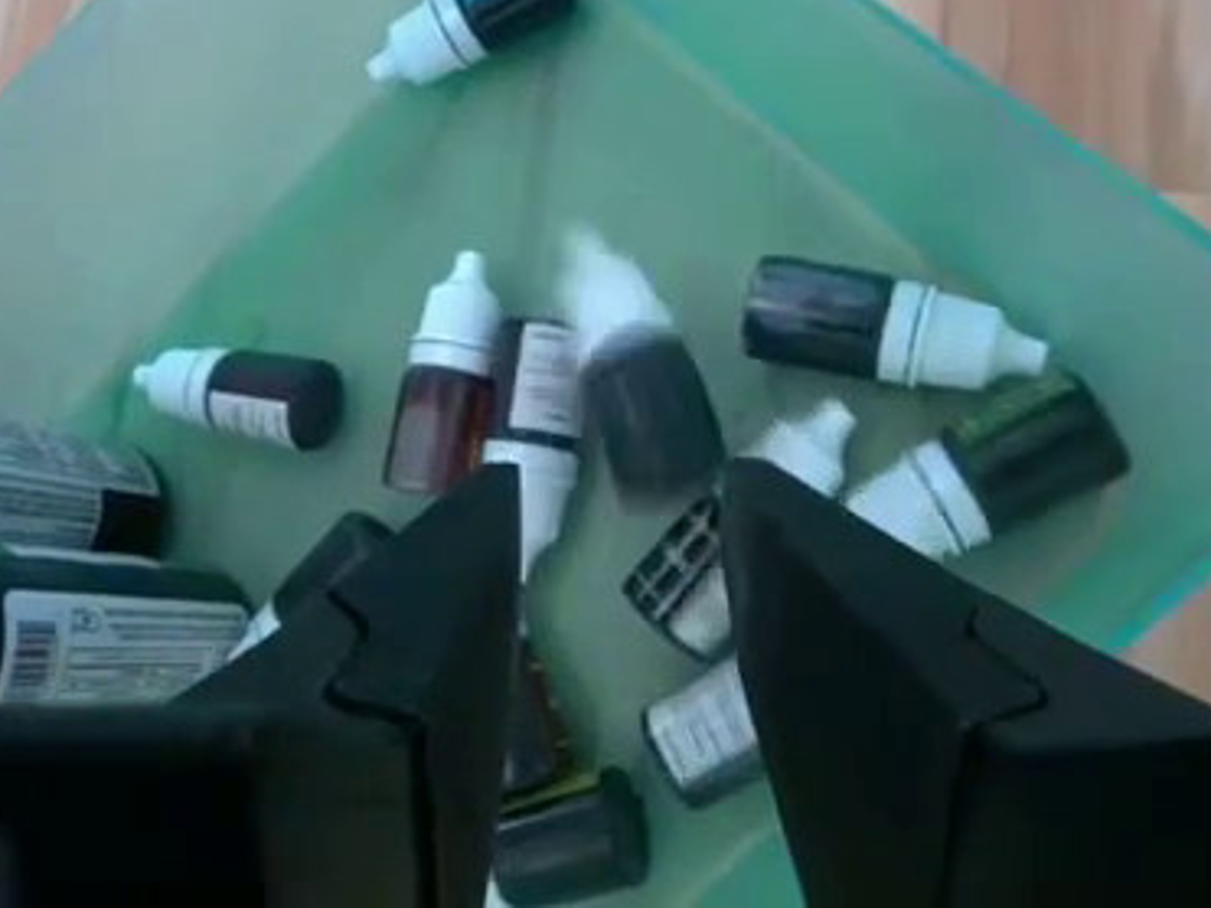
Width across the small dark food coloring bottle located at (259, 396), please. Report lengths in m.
0.017 m

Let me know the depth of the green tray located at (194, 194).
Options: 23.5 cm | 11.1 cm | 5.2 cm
23.5 cm

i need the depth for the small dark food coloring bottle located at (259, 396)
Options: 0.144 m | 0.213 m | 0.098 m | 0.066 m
0.213 m

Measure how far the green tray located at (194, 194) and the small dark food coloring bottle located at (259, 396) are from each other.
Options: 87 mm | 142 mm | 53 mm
53 mm

